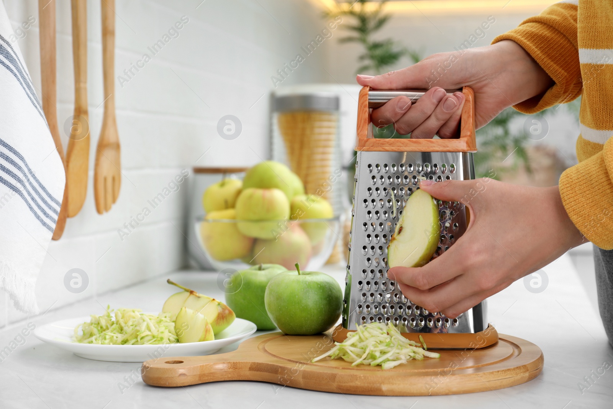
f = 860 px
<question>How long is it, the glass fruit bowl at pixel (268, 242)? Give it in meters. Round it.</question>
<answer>0.20 m</answer>
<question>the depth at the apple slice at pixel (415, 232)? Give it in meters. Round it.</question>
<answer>0.80 m</answer>
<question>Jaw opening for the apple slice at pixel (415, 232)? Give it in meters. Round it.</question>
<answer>0.04 m</answer>
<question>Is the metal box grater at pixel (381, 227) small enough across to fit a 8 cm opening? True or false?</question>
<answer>False</answer>
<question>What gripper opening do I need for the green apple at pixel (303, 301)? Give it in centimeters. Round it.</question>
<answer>8 cm</answer>
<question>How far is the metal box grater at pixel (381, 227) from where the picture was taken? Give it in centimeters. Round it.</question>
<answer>84 cm</answer>
